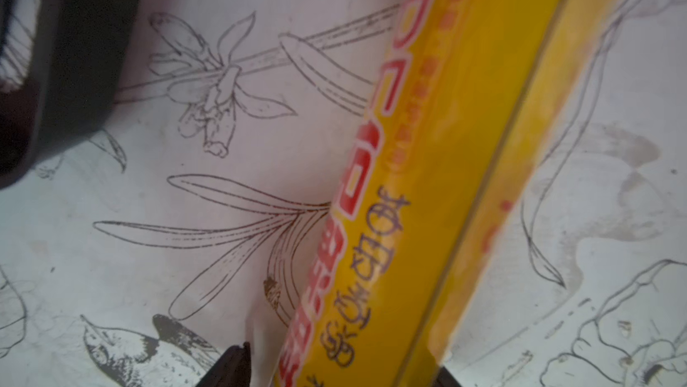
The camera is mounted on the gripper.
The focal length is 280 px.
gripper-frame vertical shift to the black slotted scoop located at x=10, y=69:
up 0.084m
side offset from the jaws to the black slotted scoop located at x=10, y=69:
left 0.094m
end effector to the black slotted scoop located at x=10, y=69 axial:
0.028m
